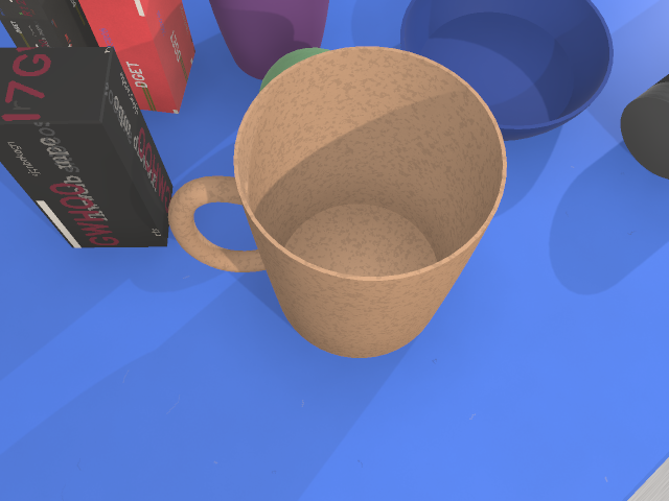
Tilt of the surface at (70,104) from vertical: 90°
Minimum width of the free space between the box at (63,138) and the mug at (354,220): 2.5 cm
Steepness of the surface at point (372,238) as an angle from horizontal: 0°
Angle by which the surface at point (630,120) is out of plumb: 0°
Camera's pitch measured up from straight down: 24°
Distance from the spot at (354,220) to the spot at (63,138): 14.9 cm
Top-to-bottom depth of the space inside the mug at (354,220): 11.2 cm
